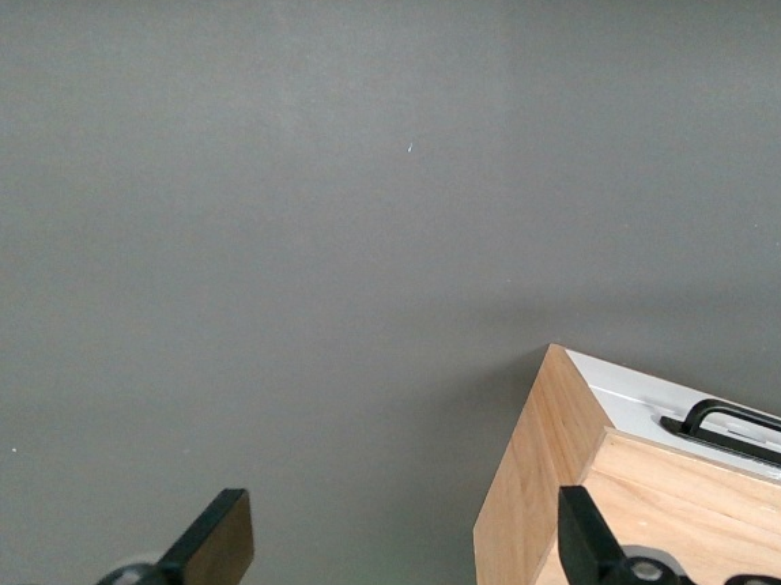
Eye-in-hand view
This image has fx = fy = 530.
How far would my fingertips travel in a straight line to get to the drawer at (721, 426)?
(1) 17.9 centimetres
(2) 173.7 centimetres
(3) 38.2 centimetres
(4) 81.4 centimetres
(3) 38.2 centimetres
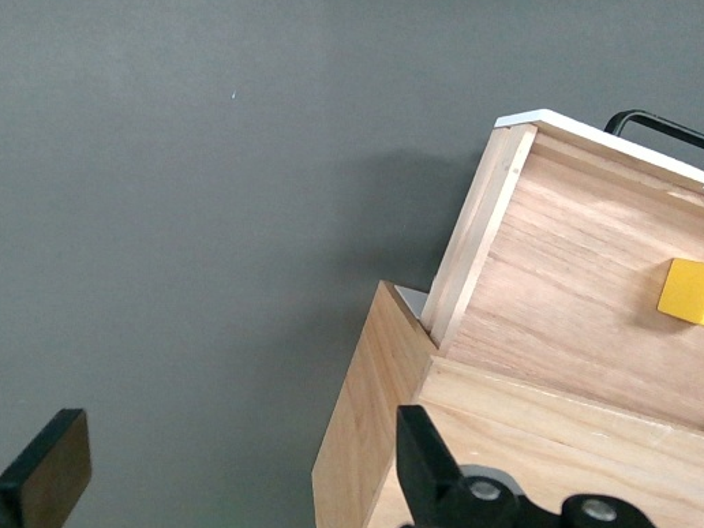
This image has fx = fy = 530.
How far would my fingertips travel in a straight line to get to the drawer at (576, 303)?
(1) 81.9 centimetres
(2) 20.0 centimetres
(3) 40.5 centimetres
(3) 40.5 centimetres
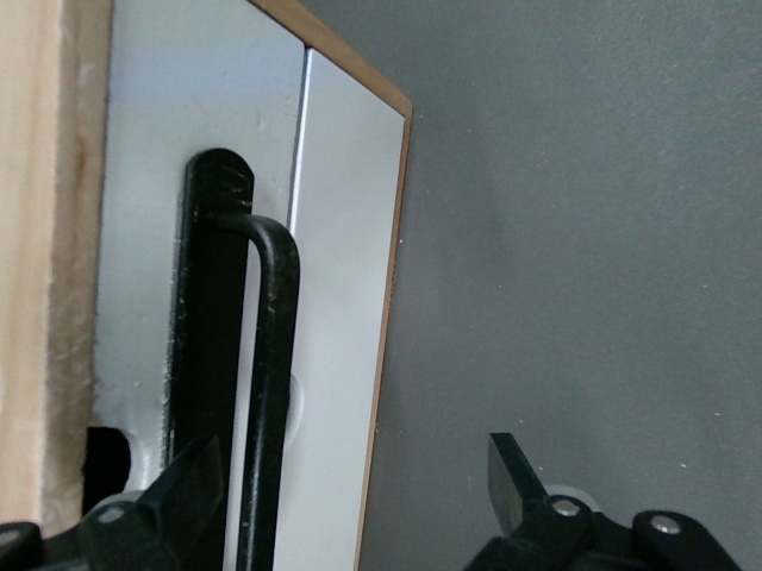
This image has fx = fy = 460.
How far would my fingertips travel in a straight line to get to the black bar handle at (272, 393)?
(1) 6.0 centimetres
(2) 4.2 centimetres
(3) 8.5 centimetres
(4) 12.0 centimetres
(2) 4.2 centimetres
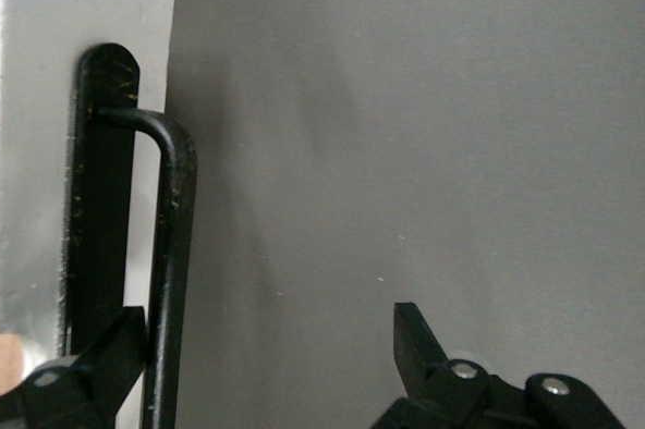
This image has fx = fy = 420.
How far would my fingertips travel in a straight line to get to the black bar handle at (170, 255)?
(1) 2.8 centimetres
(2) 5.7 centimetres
(2) 5.7 centimetres
